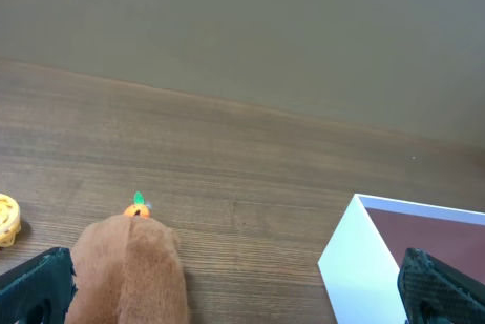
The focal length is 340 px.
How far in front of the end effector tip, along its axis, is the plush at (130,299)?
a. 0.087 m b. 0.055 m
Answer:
b
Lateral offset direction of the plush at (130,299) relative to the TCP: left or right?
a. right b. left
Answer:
b
